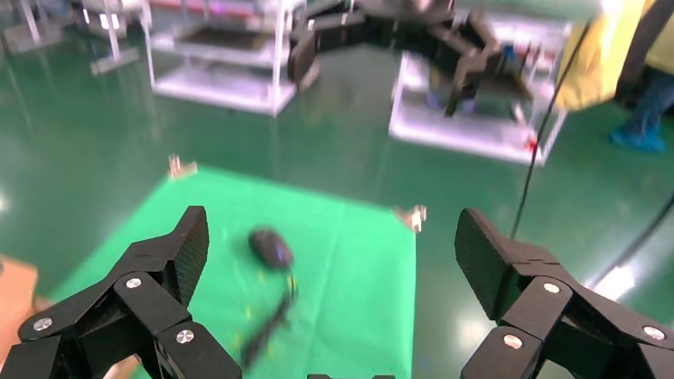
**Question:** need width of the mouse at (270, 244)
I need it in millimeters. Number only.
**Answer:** 54

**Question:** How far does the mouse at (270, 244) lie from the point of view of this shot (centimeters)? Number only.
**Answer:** 69.0

